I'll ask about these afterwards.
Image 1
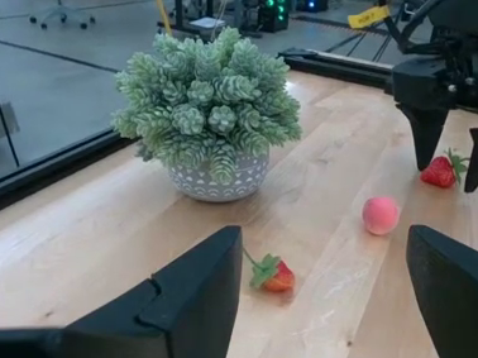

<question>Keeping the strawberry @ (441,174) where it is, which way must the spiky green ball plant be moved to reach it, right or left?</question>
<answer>Right</answer>
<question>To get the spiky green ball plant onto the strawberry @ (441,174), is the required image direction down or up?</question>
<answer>Down</answer>
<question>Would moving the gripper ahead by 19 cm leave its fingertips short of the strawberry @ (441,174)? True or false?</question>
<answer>True</answer>
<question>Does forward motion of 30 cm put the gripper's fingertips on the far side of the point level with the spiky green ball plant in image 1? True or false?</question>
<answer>True</answer>
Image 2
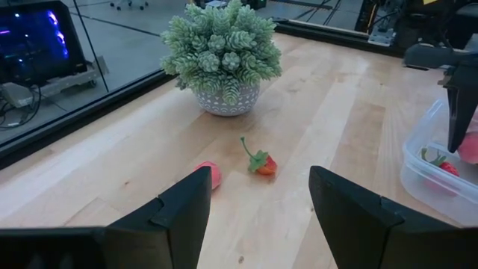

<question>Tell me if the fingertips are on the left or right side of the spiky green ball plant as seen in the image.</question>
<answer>Right</answer>
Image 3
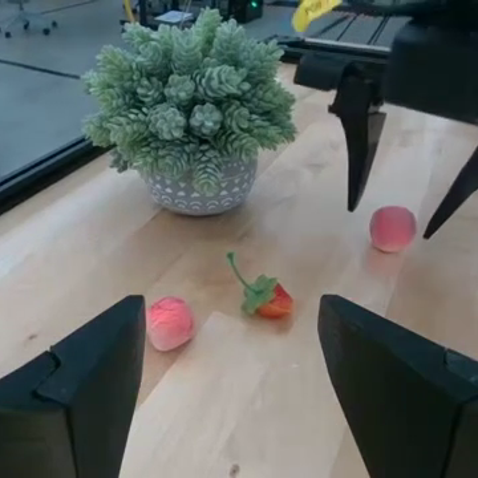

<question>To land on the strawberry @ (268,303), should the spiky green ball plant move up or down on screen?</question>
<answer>Down</answer>
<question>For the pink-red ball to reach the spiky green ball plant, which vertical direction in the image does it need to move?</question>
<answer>Up</answer>
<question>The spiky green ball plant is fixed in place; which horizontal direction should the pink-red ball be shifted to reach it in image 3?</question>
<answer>Left</answer>
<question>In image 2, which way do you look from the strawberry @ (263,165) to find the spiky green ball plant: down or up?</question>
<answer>Up</answer>
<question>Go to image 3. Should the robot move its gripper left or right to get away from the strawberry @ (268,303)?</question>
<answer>Left</answer>
